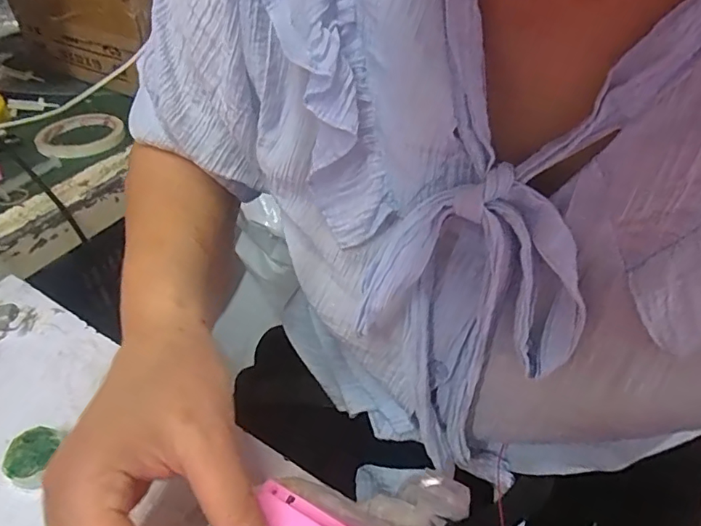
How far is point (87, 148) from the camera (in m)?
0.605
